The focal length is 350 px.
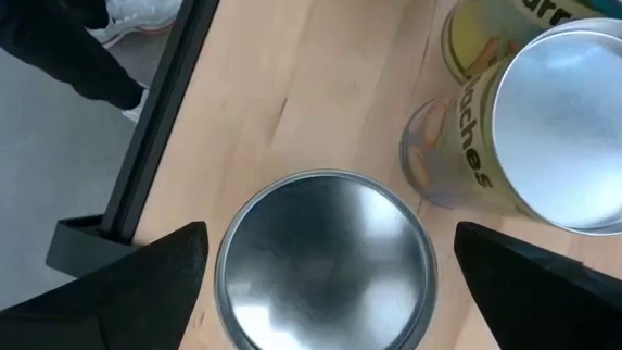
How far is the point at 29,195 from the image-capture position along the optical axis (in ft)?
3.238

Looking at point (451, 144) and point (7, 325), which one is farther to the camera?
point (451, 144)

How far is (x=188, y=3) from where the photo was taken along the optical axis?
0.204 metres

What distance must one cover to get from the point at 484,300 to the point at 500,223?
132 millimetres

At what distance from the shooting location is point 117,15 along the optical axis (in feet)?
3.160

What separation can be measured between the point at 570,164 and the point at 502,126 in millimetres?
26

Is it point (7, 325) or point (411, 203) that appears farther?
point (411, 203)

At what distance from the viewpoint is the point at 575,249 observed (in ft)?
0.687

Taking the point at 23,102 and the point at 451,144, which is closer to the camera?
the point at 451,144

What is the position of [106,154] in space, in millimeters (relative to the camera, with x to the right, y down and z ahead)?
(-588, -58, 1000)

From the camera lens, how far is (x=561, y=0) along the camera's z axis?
0.415 feet

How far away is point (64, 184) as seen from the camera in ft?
3.255

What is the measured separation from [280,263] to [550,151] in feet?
0.308

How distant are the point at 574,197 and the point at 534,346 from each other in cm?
6.0

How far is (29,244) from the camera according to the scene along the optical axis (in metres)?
0.983

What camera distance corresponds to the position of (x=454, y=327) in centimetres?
20.6

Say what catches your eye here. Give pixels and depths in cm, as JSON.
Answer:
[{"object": "can", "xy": [326, 269], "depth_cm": 11.1}]

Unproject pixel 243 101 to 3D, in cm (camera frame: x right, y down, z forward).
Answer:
(-3.9, -4.3, 20.5)
